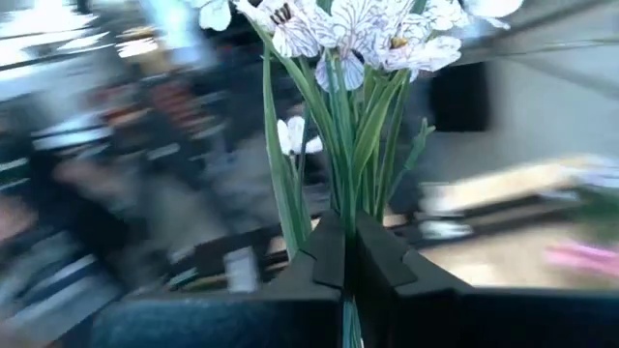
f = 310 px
Is the white-blossomed spray at [358, 28] at less than 20 centimeters from the camera? Format: JSON
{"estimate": true}
Is the spot at [317, 40] at less than 5 centimeters from the camera? Format: JSON
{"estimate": false}
Is the spot at [498, 165] at less than 120 centimeters from the camera? Format: JSON
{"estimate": false}
